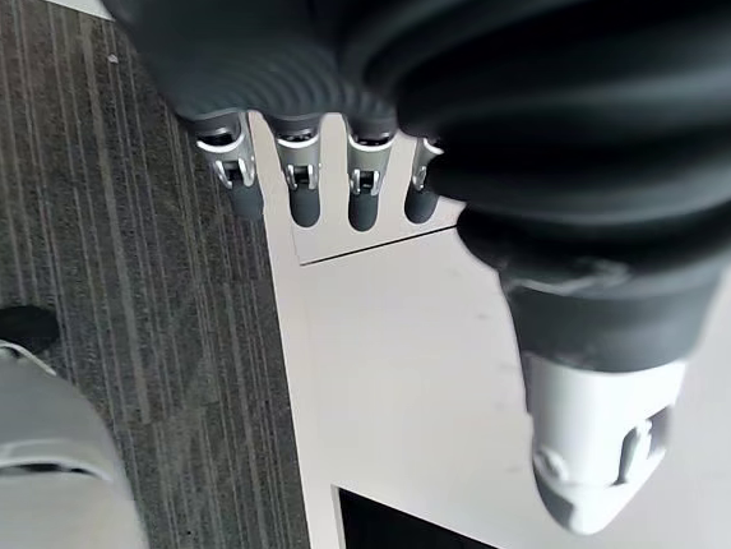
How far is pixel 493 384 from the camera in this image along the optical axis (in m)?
0.470

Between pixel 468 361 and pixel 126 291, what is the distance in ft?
1.656

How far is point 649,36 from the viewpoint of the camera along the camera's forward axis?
0.133 feet

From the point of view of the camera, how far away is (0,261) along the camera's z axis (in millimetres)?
498

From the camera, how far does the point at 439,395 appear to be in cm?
52.4

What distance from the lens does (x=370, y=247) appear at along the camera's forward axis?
1.957 feet

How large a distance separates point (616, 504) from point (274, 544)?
0.806m

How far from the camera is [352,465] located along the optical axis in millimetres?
656

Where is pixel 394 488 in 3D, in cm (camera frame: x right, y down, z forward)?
(4.5, 33.0, 59.1)

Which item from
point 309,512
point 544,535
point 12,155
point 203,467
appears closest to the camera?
point 544,535

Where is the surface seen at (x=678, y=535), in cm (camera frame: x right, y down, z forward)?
(28.8, 24.0, 34.6)

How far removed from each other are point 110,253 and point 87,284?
0.054 meters

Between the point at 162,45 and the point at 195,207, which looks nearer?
the point at 162,45

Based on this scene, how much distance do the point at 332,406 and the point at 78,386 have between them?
0.375 metres

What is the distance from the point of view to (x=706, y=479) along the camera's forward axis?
332mm

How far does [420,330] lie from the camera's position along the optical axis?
54.1 cm

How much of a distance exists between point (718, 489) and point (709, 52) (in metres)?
0.444

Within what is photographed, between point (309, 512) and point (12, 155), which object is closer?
point (12, 155)

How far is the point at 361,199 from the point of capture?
16.9cm

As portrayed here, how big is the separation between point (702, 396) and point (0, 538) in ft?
1.510

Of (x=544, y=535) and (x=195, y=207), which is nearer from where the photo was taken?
(x=544, y=535)

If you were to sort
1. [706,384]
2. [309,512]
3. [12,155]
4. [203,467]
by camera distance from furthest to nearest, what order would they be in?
1. [309,512]
2. [203,467]
3. [12,155]
4. [706,384]

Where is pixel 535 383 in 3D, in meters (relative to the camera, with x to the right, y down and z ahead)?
(0.031, 0.020, 0.071)
